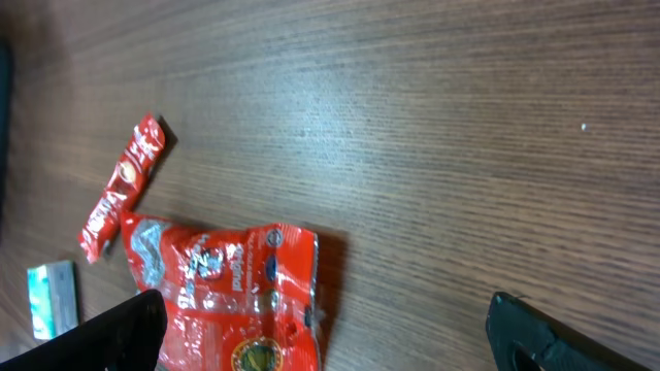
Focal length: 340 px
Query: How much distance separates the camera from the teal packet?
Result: 0.326 m.
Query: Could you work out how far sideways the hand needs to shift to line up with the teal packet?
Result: Left by 0.272 m.
